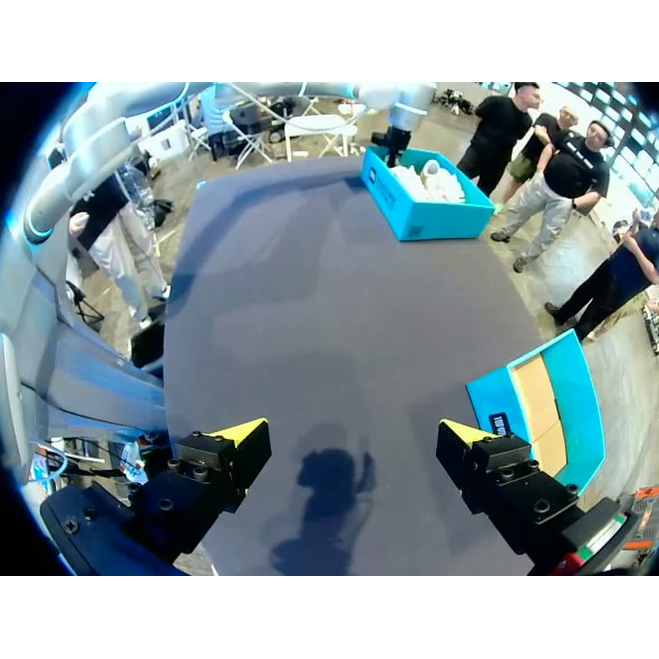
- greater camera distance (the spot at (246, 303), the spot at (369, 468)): The spot at (246, 303)
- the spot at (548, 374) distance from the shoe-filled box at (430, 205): 551 mm
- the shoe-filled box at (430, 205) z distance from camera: 478 mm
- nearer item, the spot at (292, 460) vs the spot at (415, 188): The spot at (292, 460)
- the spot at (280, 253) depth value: 570 mm
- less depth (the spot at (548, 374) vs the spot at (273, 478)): The spot at (273, 478)
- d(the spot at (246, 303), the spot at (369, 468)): 426 mm
